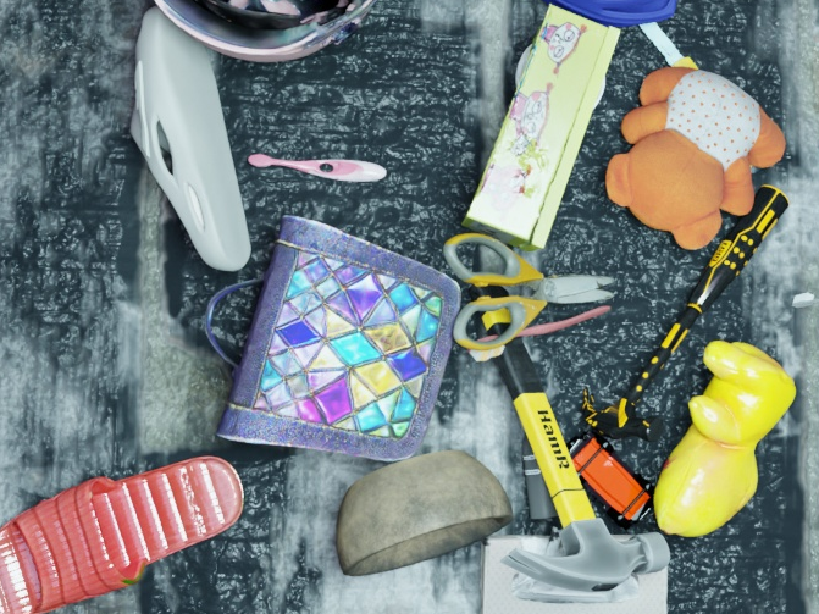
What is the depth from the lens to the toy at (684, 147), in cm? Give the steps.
Edge pixels: (733, 82), (646, 225)
Real span across the line of sight ≈ 16.9 cm
Apparent span = sqrt((733 - 646)^2 + (225 - 82)^2) = 167 px
Focal length ≈ 1120 px
Distance from the camera = focal length * real span / apparent span = 1120 * 16.9 / 167 = 113.3 cm
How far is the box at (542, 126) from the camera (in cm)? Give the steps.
Edge pixels: (584, 17), (503, 238)
Real span across the line of sight ≈ 22.9 cm
Apparent span = sqrt((584 - 503)^2 + (238 - 17)^2) = 235 px
Distance from the camera = focal length * real span / apparent span = 1120 * 22.9 / 235 = 109.1 cm
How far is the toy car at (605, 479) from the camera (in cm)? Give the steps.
Edge pixels: (575, 440), (642, 516)
Real span across the line of sight ≈ 10.0 cm
Apparent span = sqrt((642 - 575)^2 + (516 - 440)^2) = 101 px
Distance from the camera = focal length * real span / apparent span = 1120 * 10.0 / 101 = 110.9 cm
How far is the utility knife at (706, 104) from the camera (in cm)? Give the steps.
Edge pixels: (639, 26), (759, 119)
Real span across the line of sight ≈ 16.0 cm
Apparent span = sqrt((759 - 639)^2 + (119 - 26)^2) = 152 px
Distance from the camera = focal length * real span / apparent span = 1120 * 16.0 / 152 = 117.9 cm
